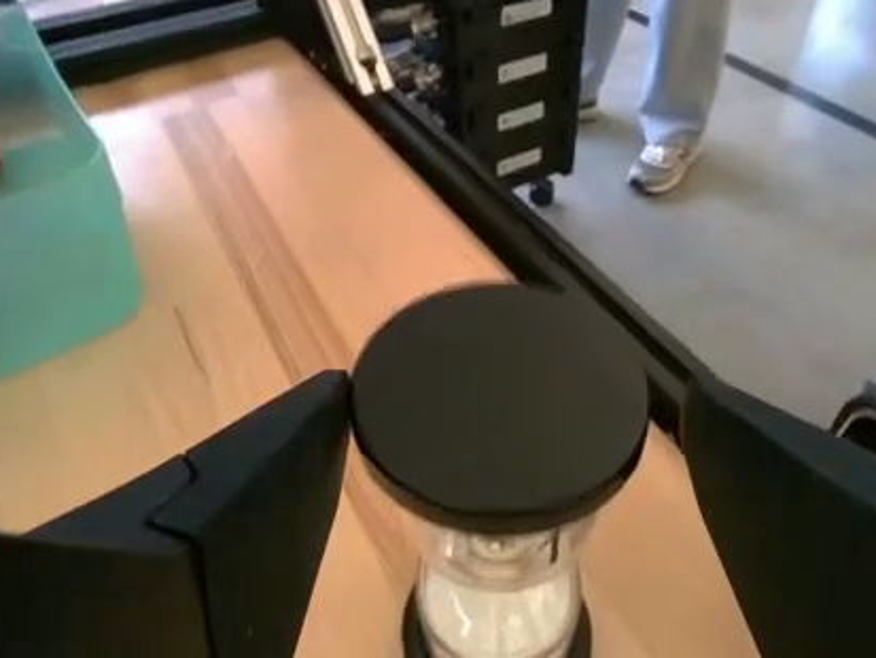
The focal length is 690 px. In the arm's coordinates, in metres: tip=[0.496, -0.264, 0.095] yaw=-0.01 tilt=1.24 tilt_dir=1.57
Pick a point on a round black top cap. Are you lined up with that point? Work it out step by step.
Round black top cap: at (501, 417)
Where the gripper would land, going straight down: (513, 402)
Offset right in the image ≈ -0.002 m
Offset up in the image ≈ -0.010 m
Image right, in the arm's axes = (cos(yaw), sin(yaw)) = (cos(-0.01), sin(-0.01)) = (1.000, -0.010)
Image up, in the arm's axes = (-sin(yaw), cos(yaw)) = (0.010, 1.000)
Move = offset right × image right + offset up × image up = -0.002 × (1.000, -0.010) + (-0.010) × (0.010, 1.000) = (-0.002, -0.010) m
New position = tip + move = (0.496, -0.264) + (-0.002, -0.010) = (0.494, -0.274) m
Distance to move = √((-0.002)² + (-0.010)²) = 0.010 m
Lined up (within 0.02 m)? 0.010 < 0.02, so yes
